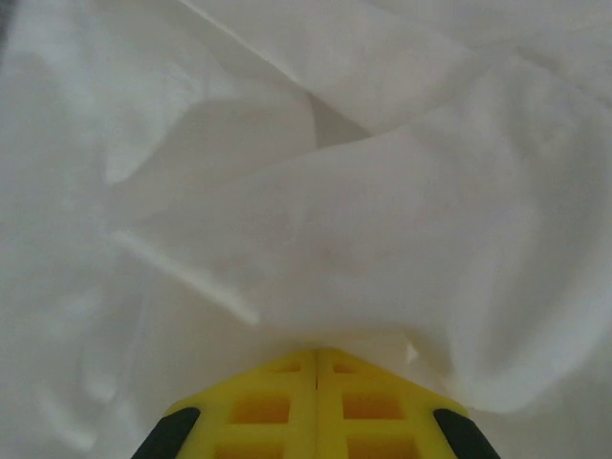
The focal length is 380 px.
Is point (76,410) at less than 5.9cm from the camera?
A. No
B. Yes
A
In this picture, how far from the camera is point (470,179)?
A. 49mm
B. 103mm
B
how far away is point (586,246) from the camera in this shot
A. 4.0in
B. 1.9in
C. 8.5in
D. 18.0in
A
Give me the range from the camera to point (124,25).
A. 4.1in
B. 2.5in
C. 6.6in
A
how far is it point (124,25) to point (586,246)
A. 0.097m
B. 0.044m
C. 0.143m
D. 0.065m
C
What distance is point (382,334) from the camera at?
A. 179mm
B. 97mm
B
